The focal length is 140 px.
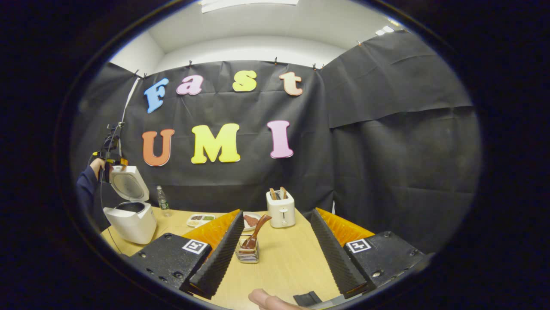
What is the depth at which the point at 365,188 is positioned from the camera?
0.731 meters

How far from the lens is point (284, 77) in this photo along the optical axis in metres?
1.017

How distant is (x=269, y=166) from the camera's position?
0.941 meters

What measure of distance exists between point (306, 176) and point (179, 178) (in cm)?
93.7

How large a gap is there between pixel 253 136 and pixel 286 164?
0.322m

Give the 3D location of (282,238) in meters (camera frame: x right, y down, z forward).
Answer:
(0.028, 0.404, 0.510)

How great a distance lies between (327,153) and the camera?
1.016 metres

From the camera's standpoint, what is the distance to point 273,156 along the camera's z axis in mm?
944

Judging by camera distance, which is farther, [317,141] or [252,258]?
[317,141]

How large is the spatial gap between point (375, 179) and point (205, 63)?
5.604 ft

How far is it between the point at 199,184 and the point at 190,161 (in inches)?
7.52

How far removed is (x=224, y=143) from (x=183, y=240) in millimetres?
907

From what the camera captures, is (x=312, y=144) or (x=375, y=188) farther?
(x=312, y=144)

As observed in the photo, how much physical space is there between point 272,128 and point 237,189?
0.534 m

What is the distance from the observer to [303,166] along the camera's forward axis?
1.003 m

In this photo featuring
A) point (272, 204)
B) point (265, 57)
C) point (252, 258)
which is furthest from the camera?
point (265, 57)

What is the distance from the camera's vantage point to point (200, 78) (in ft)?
2.746

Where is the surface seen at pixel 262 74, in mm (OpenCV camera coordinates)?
(-121, -824, 991)

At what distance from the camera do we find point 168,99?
73.5 cm

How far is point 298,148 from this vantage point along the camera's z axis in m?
1.000

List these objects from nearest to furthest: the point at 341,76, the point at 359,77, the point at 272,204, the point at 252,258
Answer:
the point at 252,258 < the point at 272,204 < the point at 359,77 < the point at 341,76

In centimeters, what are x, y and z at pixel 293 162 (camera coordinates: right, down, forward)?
(12.4, 3.6, 98.7)
